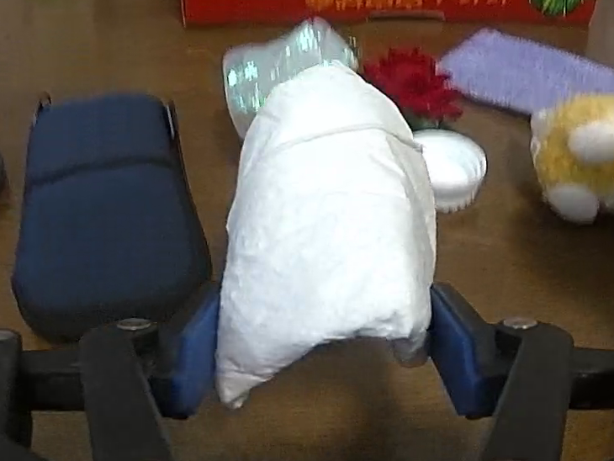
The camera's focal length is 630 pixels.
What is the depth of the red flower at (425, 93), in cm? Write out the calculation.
True span ≈ 5.0 cm
Endpoints: (384, 53), (453, 121)
Span in the image = √((453 − 384)² + (121 − 53)²) = 97 px
Distance = focal length × true span / span in the image = 630 × 5.0 / 97 = 32.5 cm
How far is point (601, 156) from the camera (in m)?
0.24
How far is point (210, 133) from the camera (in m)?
0.32
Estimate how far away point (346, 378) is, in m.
0.20
